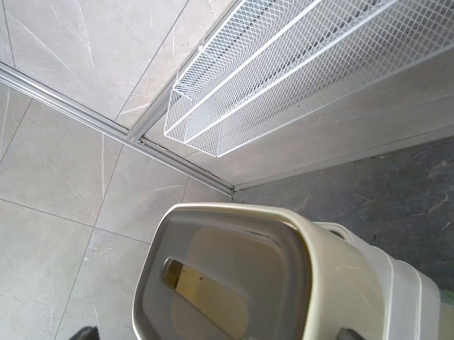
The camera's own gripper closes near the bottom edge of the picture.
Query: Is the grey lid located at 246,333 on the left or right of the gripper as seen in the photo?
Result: Right.
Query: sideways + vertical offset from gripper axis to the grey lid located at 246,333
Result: 12 mm to the right, then 23 mm down.
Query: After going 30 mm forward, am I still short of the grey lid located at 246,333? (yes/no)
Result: No.
